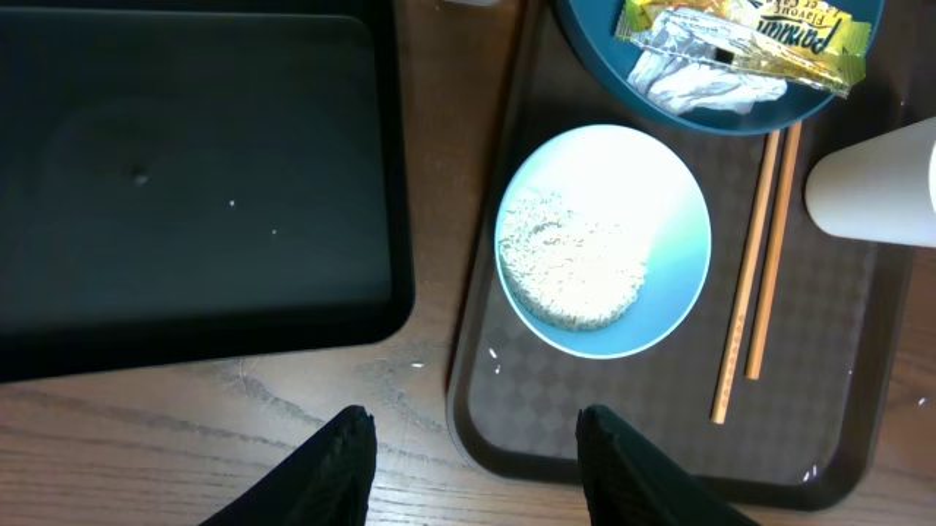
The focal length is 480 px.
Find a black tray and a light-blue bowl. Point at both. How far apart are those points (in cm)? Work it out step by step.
Black tray: at (206, 221), depth ~ 24.7 cm
Light-blue bowl: at (609, 159), depth ~ 25.8 cm
Gap across the image ~ 21.6 cm
Depth gap = 25.8 - 24.7 = 1.1 cm
Total distance = sqrt(gap across the image**2 + depth gap**2) = sqrt(21.6**2 + 1.1**2) = 21.6 cm
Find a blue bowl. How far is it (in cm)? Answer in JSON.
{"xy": [755, 123], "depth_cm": 26.5}
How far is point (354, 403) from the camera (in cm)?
26.8
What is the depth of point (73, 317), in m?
0.237
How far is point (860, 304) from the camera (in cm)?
32.9
